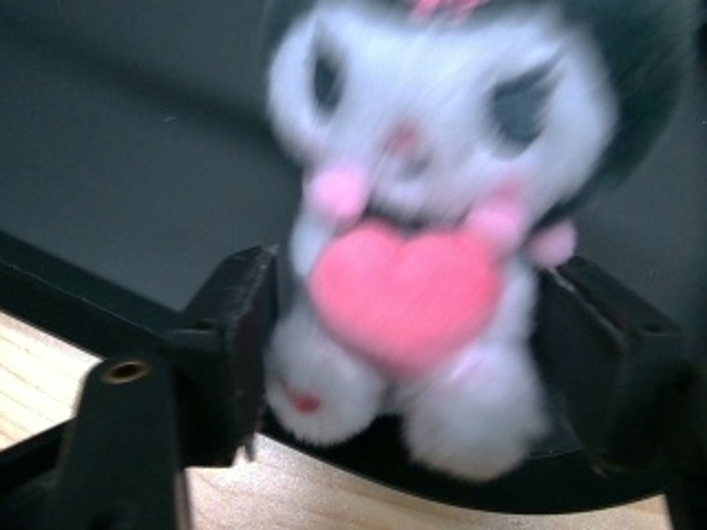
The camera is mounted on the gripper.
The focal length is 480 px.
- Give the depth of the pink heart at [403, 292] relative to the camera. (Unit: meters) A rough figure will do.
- Maybe 0.08 m.
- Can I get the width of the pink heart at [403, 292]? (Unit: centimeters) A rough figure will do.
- Maybe 3 cm.
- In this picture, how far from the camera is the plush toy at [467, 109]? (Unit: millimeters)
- 74 mm.
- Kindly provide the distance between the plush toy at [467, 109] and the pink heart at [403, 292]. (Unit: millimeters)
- They're about 30 mm apart.
